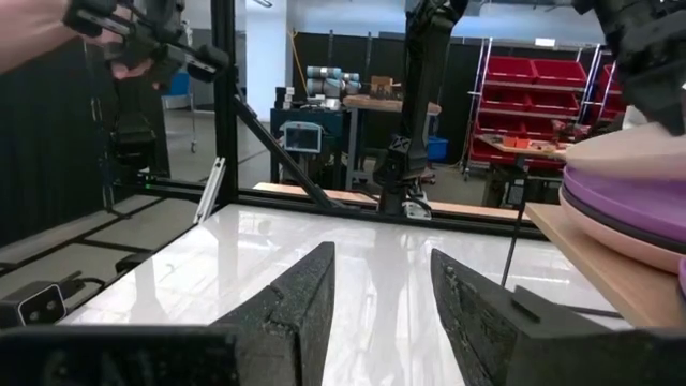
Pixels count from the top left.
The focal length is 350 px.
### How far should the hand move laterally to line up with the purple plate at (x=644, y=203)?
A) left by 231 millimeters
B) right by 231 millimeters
B

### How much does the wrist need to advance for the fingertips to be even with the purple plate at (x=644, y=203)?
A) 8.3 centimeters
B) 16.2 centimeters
B

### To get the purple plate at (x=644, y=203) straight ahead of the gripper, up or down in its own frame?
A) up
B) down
B

